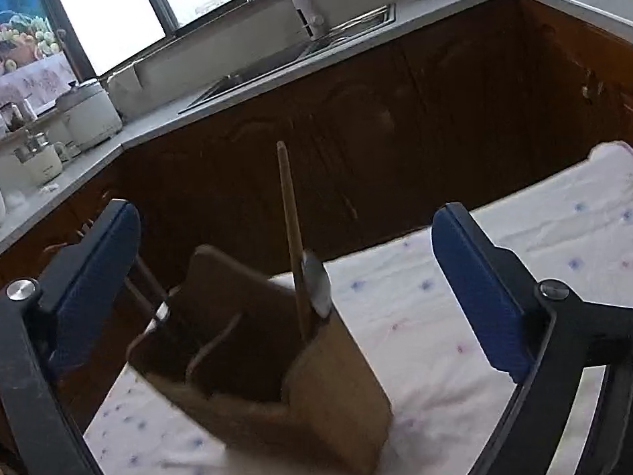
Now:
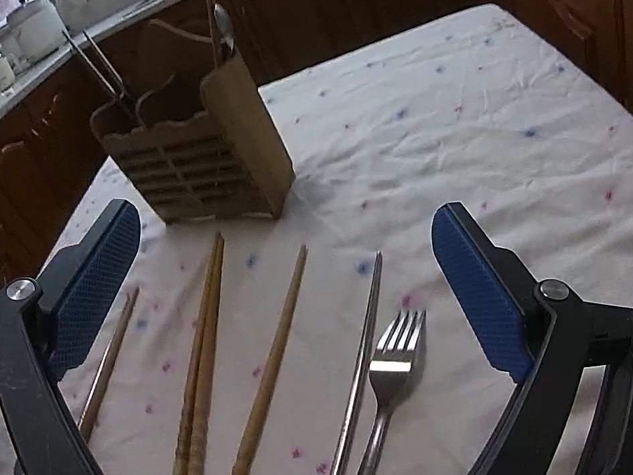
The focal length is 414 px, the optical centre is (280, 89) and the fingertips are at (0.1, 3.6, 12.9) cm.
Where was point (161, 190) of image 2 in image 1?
[215, 423]
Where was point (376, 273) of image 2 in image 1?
out of view
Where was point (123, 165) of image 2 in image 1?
[167, 396]
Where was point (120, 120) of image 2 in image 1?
[163, 354]
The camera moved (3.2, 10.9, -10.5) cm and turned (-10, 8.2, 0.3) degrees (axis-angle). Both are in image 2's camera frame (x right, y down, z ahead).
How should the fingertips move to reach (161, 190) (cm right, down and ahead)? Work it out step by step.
In image 1: (215, 423)
Lens distortion: too large to triangulate
Depth ≈ 34.8 cm
Right of the camera ≈ -10.5 cm
Down from the camera ≈ 8.9 cm
Offset = (right, down, depth) − fingertips = (-10.5, 8.9, 34.8) − (0.1, 3.6, 12.9) = (-10.6, 5.3, 21.9) cm
Between the fingers? no
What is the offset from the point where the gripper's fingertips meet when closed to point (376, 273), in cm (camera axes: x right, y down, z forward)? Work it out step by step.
In image 1: out of view, so can't triangulate
Depth ≈ 23.5 cm
Right of the camera ≈ 6.0 cm
Down from the camera ≈ 11.5 cm
Offset = (right, down, depth) − fingertips = (6.0, 11.5, 23.5) − (0.1, 3.6, 12.9) = (5.9, 7.9, 10.6) cm
Between the fingers? no
